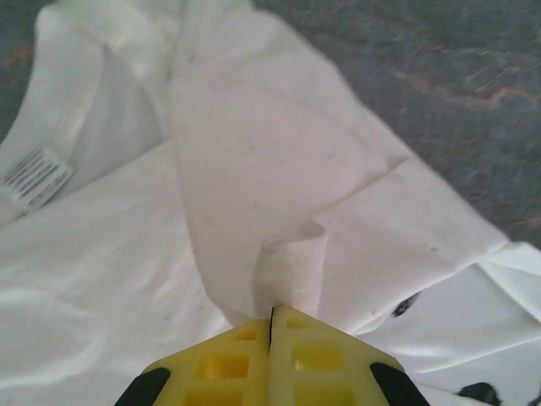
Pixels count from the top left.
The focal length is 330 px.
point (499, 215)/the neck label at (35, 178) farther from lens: Point (499, 215)
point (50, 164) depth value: 16.9 cm
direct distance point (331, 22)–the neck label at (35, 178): 19.4 cm
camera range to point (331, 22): 21.1 cm
